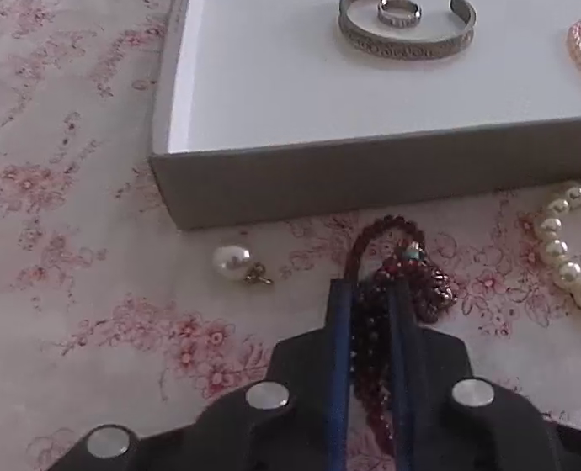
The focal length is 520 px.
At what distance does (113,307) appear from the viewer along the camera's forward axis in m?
0.16

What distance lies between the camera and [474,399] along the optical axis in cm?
7.3

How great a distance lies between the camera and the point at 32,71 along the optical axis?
0.24 m

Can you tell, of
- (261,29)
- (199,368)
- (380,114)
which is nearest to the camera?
(199,368)

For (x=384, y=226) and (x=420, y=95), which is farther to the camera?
(x=420, y=95)

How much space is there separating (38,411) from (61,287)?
0.04m

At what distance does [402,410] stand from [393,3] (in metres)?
0.22

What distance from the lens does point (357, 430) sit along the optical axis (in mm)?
129

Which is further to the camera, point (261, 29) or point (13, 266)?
point (261, 29)

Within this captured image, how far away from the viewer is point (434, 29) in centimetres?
22.9

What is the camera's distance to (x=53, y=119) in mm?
212

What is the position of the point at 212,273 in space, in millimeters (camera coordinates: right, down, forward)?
(-25, 12, 162)

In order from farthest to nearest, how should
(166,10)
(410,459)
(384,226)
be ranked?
(166,10) → (384,226) → (410,459)

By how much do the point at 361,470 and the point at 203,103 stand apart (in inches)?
5.99

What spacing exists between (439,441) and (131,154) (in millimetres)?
162

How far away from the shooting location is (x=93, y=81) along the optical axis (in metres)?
0.23

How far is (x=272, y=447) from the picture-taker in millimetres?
73

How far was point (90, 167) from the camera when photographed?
0.19 meters

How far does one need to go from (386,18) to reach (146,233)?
15.2 cm

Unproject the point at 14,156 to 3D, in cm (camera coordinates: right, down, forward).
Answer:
(-12.1, -3.0, 20.1)

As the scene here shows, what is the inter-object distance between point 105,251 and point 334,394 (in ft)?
0.37

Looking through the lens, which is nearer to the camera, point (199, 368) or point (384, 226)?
point (199, 368)

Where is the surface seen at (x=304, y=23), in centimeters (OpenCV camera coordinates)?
(0.5, -10.2, 23.7)
